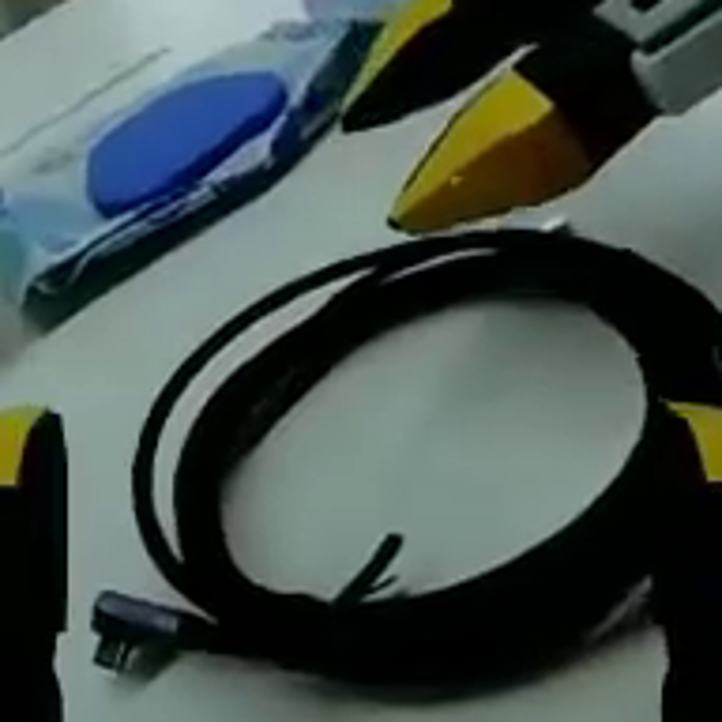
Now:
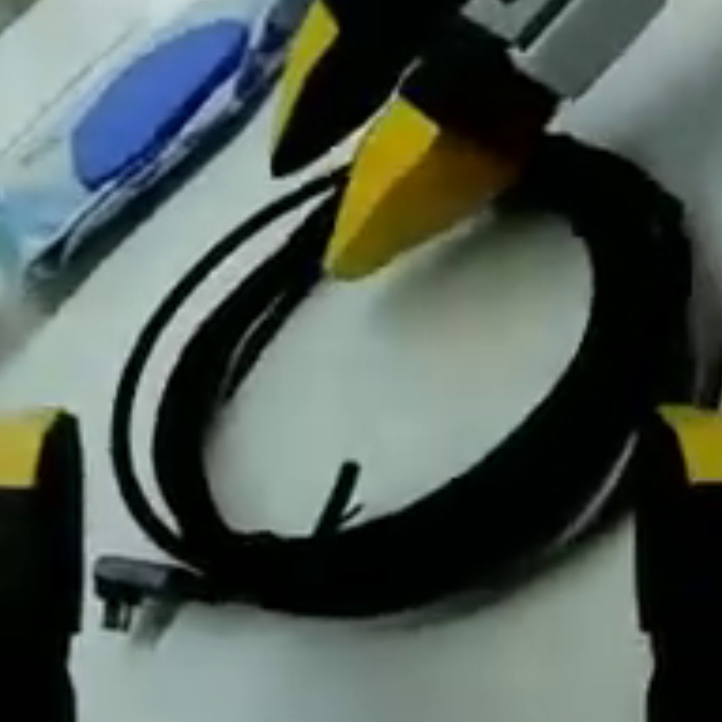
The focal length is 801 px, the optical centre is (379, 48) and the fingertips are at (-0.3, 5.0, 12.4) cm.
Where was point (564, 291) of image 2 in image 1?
[617, 410]
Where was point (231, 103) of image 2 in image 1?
[266, 157]
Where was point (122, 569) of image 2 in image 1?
[127, 609]
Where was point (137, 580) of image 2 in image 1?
[144, 622]
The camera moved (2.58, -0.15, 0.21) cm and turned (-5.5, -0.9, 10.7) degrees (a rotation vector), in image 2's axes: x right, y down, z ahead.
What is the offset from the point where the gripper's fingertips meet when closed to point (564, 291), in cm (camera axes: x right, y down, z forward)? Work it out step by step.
Match in image 1: (617, 410)
Lens distortion: too large to triangulate
Depth by eye ≈ 16.2 cm
Right of the camera ≈ 3.9 cm
Down from the camera ≈ 5.2 cm
Offset = (right, down, depth) - fingertips = (3.9, 5.2, 16.2) - (-0.3, 5.0, 12.4) = (4.2, 0.2, 3.8) cm
Is that point where the fingertips would close? no
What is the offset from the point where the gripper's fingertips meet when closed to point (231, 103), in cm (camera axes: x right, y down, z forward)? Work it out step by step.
Match in image 1: (266, 157)
Lens distortion: small
Without the rotation = (266, 157) rotated by (5.5, 0.9, -10.7) degrees = (295, 97)
Disparity in x = 295 - 231 = 64 px
Pixels from centre = 295 - 379 = -84 px
Depth = (focal length * move right - pixels from centre * move ahead) / disparity = (801 * 2.58 - (-84) * 0.21) / 64 = (2066.58 - (-17.64)) / 64 = 2084.22 / 64 = 32.6 cm
Right of the camera = (x - centre x) * depth / focal length = (231 - 379) * 32.6 / 801 = -6.0 cm
Down from the camera = (y - centre y) * depth / focal length = (103 - 48) * 32.6 / 801 = 2.2 cm
Offset = (right, down, depth) - fingertips = (-6.0, 2.2, 32.6) - (-0.3, 5.0, 12.4) = (-5.7, -2.8, 20.2) cm
Is that point where the fingertips would close? no
